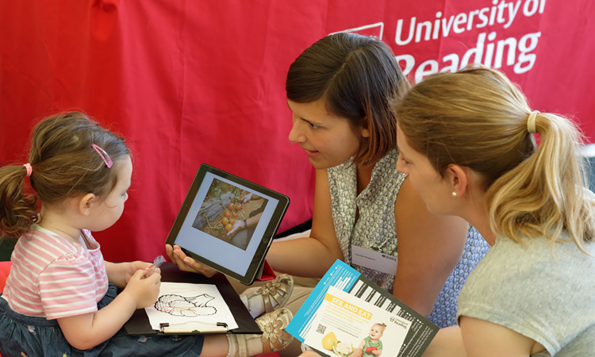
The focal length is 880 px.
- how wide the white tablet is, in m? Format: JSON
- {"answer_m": 0.17}
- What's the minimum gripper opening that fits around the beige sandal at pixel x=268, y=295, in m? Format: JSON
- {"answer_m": 0.05}
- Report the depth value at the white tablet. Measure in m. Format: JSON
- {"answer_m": 1.63}
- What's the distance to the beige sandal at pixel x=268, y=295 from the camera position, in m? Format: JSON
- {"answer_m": 1.70}
